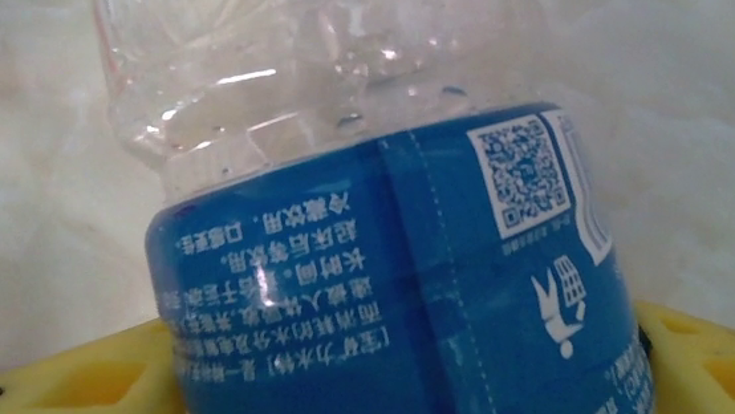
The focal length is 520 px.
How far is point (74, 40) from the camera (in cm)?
12.3
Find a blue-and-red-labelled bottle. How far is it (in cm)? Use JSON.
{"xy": [381, 254], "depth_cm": 5.1}
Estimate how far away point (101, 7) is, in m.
0.123
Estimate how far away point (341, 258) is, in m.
0.051
